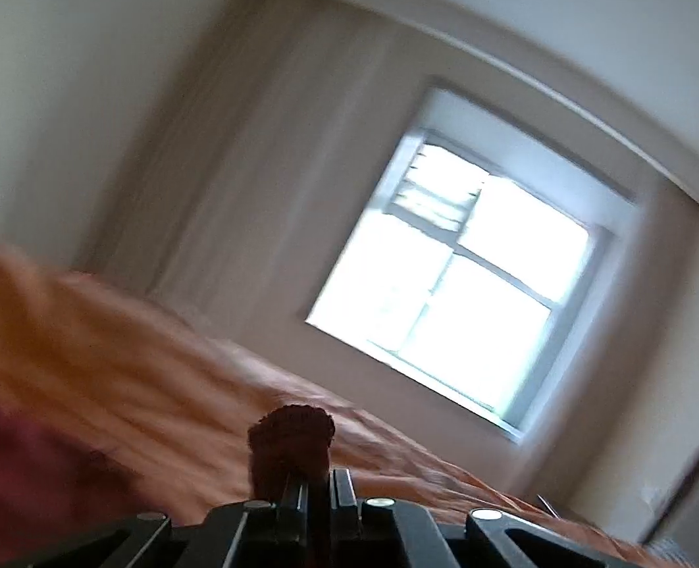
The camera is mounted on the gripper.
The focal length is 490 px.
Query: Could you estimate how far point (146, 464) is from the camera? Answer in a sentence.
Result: From the viewpoint of this photo, point (146, 464) is 0.36 m away.
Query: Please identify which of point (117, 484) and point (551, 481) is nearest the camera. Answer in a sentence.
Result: Of point (117, 484) and point (551, 481), the one in front from the camera's view is point (117, 484).
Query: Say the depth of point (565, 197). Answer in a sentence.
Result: In camera coordinates, point (565, 197) has a depth of 3.15 m.
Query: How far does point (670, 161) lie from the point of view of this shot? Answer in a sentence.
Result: The estimated depth of point (670, 161) from the camera is 2.36 m.
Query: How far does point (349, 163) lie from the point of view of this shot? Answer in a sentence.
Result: In this image, the depth of point (349, 163) is roughly 2.71 m.
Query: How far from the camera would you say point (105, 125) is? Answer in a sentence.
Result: In camera coordinates, point (105, 125) has a depth of 2.32 m.
